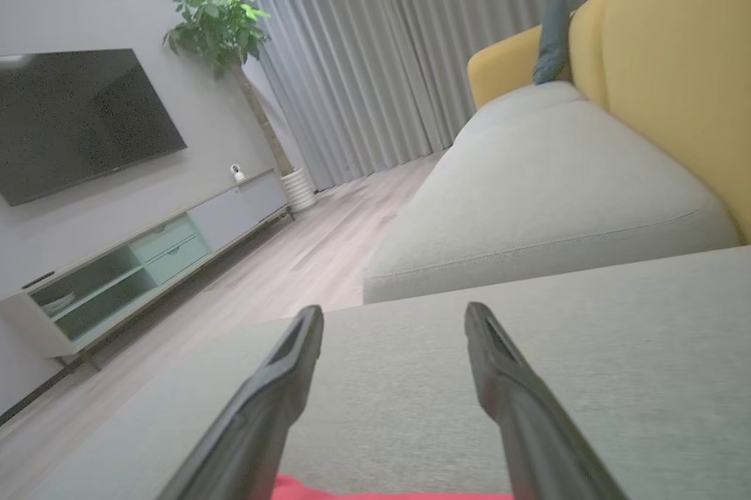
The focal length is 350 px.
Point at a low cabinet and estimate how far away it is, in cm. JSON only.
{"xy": [143, 266], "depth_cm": 204.5}
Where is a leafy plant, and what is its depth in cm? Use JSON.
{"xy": [215, 29], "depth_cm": 278.0}
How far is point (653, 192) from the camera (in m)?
0.484
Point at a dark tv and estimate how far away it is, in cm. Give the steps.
Location: (51, 114)
Opposite edges: (33, 54), (78, 184)
Size in pixels = √((78 − 33)² + (184 − 54)²) = 138 px
Real size ≈ 77.6 cm
Depth = focal length × real size ÷ size in pixels = 350 × 77.6 ÷ 138 = 196.8 cm
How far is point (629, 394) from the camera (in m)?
0.201
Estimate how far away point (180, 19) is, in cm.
279.5
